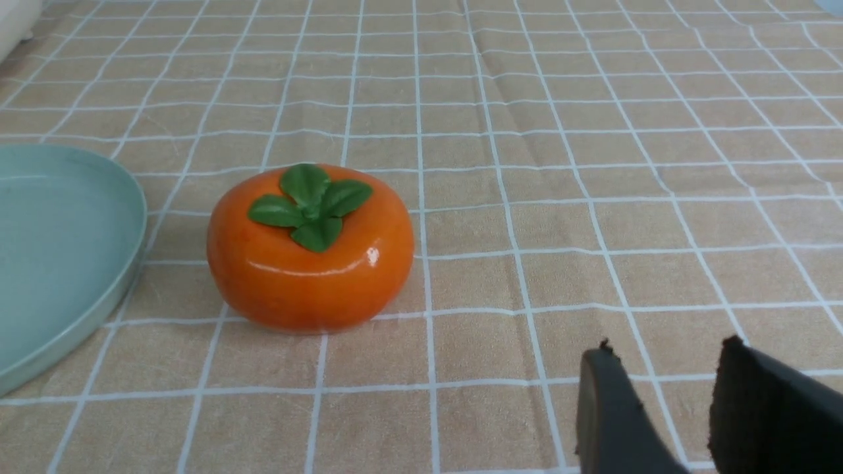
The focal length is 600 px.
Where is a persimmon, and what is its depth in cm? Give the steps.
Position in the image: (311, 239)
Edges: (207, 248), (413, 248)
Span in pixels = 413 - 207 = 206 px
Actual span ≈ 8.6 cm
Distance from the camera = focal length · actual span / span in pixels = 600 · 8.6 / 206 = 25.0 cm
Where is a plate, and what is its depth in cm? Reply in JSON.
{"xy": [71, 195], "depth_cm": 33.8}
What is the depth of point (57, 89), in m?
0.44
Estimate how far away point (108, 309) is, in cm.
27.0
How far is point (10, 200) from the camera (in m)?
0.33
